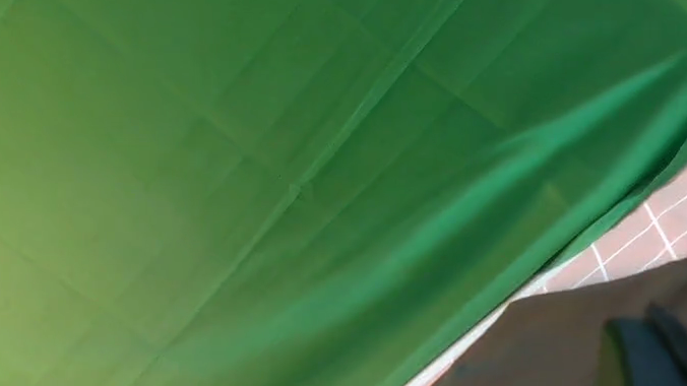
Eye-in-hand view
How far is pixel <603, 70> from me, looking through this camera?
26.2 in
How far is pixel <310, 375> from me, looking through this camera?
32.1 in
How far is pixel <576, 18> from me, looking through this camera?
25.9 in
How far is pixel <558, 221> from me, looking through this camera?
27.5 in
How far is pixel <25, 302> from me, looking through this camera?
31.7 in
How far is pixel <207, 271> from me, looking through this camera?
31.1 in
